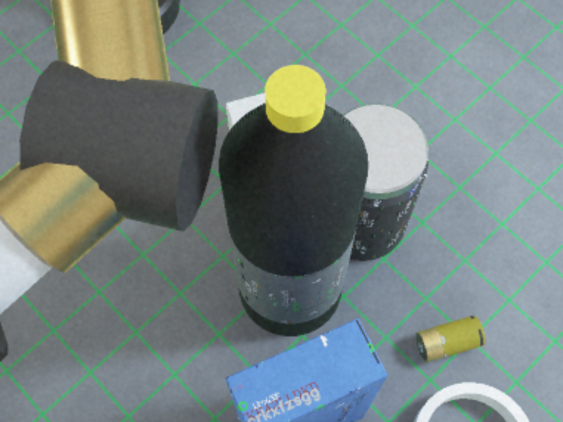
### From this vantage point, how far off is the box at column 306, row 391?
Roughly 18.9 in

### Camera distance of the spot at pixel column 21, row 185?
Roughly 15.7 in

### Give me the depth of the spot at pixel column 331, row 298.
Roughly 24.0 in

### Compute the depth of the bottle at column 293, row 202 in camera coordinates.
Roughly 17.2 in

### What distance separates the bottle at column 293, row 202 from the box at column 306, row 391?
Roughly 4.8 in

